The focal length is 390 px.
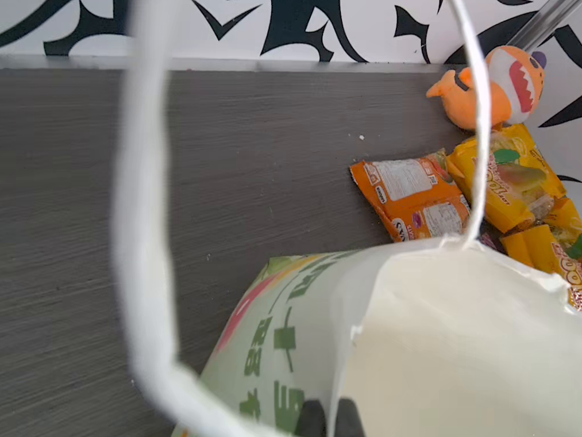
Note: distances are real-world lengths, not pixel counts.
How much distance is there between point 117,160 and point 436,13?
50.7 cm

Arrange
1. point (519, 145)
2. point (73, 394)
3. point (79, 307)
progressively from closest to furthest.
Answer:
point (73, 394)
point (79, 307)
point (519, 145)

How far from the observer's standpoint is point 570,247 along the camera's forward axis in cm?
49.6

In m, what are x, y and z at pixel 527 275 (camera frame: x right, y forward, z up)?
(0.130, 0.201, -0.029)

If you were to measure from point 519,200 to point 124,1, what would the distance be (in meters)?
0.53

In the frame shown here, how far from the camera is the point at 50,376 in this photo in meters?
0.30

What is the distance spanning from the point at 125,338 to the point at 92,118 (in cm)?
20.4

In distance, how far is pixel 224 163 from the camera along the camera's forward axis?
1.403 ft

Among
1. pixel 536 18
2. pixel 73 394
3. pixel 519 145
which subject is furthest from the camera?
pixel 536 18

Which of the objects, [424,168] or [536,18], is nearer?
[424,168]

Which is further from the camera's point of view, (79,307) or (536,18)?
(536,18)

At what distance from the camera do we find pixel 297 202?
0.44 meters

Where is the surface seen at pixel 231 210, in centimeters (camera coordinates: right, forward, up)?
(-5.9, 40.9, 0.9)

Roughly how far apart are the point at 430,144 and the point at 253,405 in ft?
1.71

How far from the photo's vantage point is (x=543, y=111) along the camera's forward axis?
0.72 meters

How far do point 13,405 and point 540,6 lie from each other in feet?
2.93

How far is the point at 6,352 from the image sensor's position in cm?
29.9

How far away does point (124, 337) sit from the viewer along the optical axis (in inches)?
12.93

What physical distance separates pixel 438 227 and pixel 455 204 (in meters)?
0.05

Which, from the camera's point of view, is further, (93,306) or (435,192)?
(435,192)

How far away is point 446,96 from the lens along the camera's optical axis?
56.8 cm

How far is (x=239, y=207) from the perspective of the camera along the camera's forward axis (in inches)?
16.24

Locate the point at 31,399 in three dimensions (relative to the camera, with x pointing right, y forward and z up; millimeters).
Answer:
(-181, 294, -119)
